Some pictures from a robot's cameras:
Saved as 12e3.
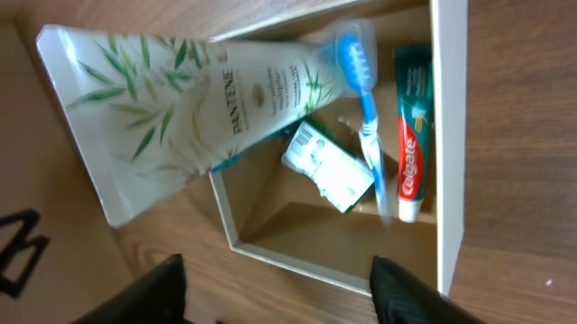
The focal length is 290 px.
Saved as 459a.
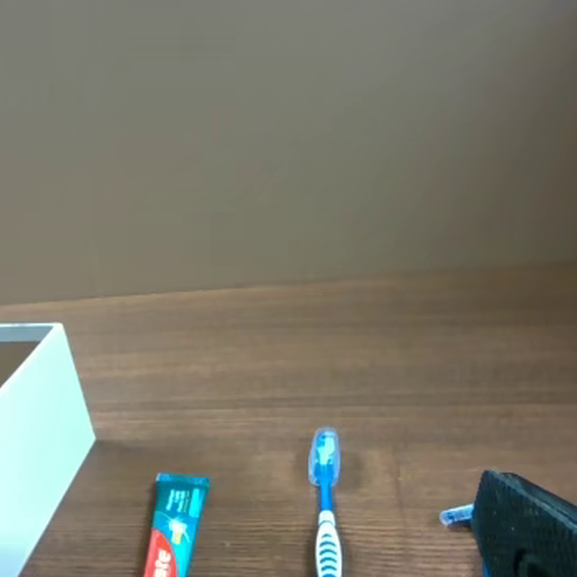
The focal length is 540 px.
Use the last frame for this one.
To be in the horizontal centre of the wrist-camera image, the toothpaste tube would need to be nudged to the right.
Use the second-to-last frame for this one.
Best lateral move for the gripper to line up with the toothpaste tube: right.
